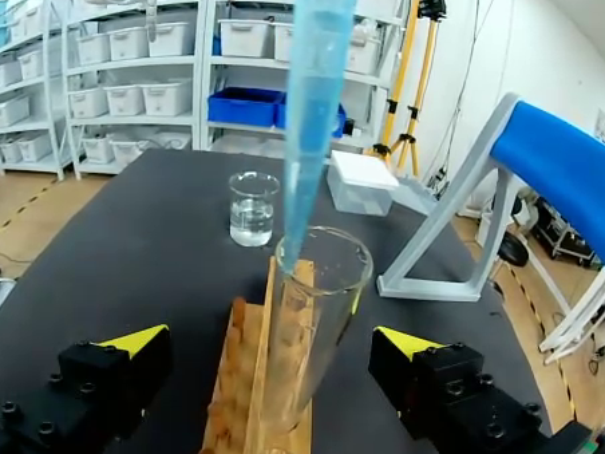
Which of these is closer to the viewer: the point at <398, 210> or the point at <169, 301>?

point at <169, 301>

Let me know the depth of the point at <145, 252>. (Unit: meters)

0.327

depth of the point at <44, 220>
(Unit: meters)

1.349

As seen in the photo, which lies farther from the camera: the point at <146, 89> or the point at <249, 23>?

point at <146, 89>

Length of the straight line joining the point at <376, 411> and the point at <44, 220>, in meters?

2.176

